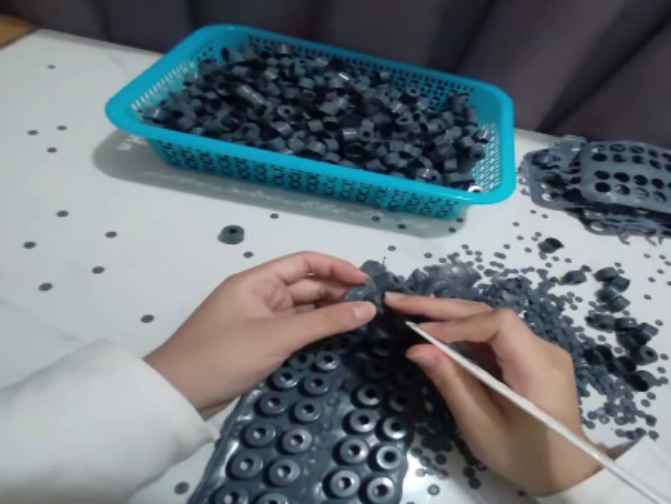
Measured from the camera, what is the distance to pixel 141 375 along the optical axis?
0.22m

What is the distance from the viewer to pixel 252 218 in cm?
35.5

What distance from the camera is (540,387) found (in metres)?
0.20

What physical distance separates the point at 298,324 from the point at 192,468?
0.10 meters

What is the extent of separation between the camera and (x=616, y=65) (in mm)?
385

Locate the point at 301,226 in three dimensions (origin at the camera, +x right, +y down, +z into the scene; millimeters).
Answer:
(-22, -25, 356)

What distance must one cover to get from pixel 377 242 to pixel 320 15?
0.28 m

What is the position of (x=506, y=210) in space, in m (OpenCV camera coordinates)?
(0.147, -0.047, 0.391)

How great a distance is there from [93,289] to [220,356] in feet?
0.40

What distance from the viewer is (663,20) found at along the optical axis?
0.34 meters

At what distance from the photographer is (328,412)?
26.6cm

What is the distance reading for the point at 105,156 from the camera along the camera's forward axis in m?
0.38

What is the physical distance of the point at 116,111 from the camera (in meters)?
0.32

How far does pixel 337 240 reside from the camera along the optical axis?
0.35m

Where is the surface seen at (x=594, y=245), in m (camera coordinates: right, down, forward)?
(0.221, -0.007, 0.379)

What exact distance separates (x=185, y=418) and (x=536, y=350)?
0.15m

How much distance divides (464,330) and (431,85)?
33.1 cm

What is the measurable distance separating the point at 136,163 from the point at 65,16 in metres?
0.23
